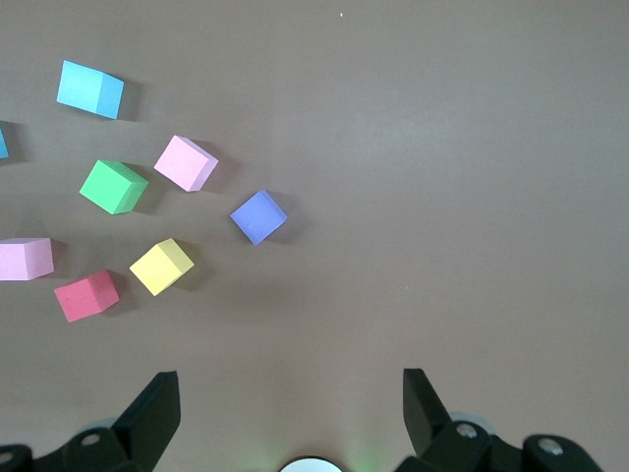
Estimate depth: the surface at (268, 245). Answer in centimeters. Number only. 64.5
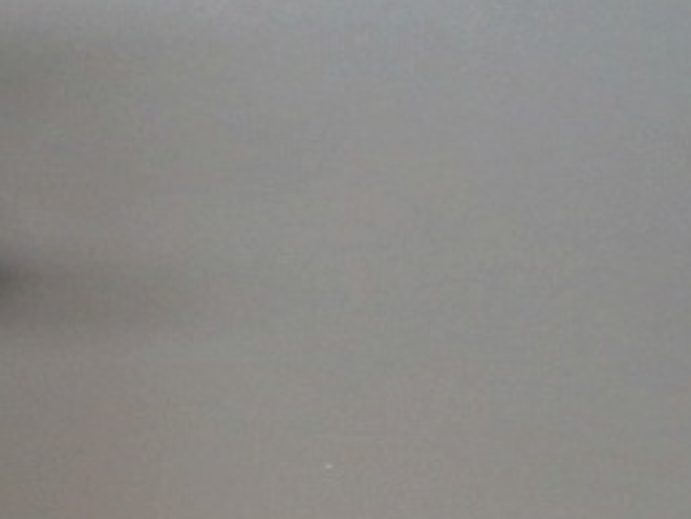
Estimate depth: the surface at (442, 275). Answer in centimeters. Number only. 54.5
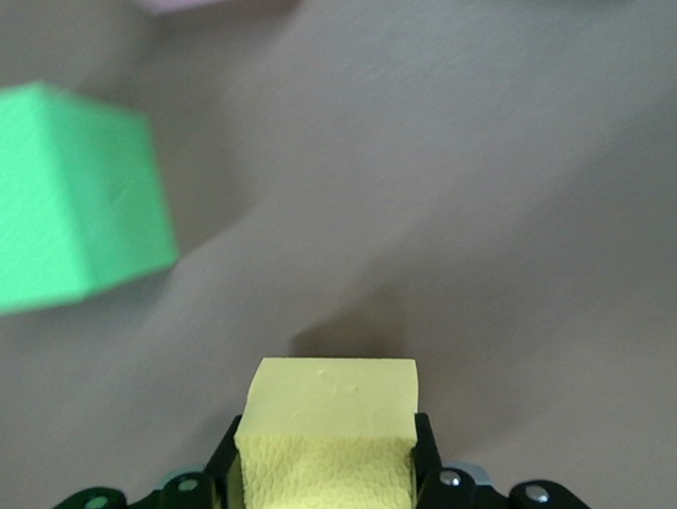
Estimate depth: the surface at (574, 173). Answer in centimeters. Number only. 18.0
